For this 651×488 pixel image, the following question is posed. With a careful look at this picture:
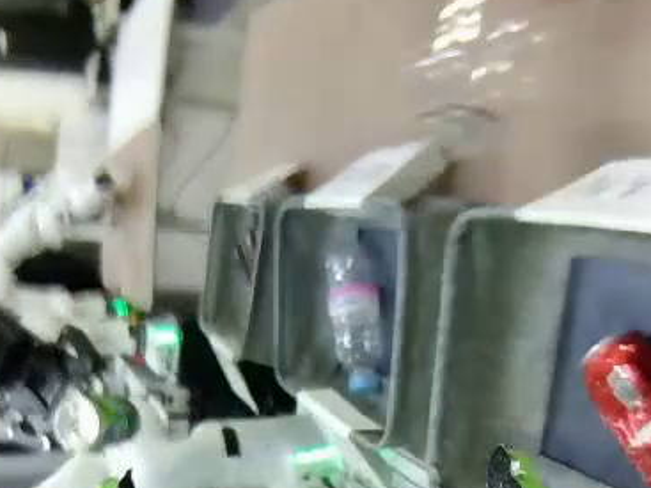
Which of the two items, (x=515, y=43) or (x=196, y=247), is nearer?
(x=515, y=43)

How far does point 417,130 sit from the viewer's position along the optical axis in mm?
698

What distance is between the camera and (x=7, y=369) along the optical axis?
57.6 cm

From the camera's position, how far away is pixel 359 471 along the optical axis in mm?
988

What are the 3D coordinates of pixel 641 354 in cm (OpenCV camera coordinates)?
(20.5, 6.5, 38.1)

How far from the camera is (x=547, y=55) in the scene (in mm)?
521

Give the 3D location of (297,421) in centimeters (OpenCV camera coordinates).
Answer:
(-4.7, 30.2, 107.8)

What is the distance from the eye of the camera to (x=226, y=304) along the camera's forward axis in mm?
1104

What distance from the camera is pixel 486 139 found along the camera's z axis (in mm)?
591

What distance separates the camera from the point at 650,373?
0.374 m

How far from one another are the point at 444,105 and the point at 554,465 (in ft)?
1.216

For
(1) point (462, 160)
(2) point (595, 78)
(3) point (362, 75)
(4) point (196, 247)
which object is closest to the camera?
(2) point (595, 78)

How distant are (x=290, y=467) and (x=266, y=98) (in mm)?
635

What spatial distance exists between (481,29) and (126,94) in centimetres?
211.4

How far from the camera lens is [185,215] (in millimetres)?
2190

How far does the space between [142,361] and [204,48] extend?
50.16 inches

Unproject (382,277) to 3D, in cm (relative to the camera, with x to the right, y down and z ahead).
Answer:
(6.5, 3.8, 73.3)

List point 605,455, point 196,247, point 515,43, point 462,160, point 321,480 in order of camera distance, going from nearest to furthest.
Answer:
1. point 605,455
2. point 515,43
3. point 462,160
4. point 321,480
5. point 196,247

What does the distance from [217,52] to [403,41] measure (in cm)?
198.0

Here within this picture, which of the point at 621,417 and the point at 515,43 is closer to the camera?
the point at 621,417

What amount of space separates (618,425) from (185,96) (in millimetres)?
2208

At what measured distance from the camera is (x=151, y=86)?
2091mm

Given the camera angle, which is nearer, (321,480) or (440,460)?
(440,460)
